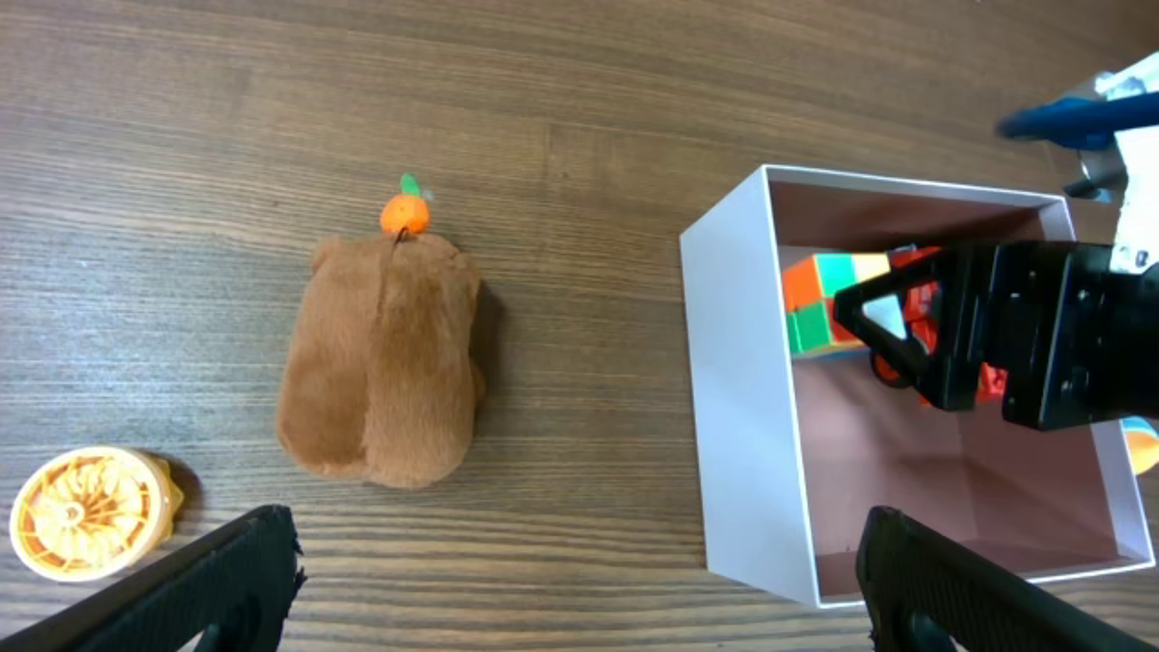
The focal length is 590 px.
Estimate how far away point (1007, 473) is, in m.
0.337
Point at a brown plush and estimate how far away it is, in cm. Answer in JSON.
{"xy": [381, 397], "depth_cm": 20.7}
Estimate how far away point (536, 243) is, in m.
0.329
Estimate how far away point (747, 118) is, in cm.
38.9
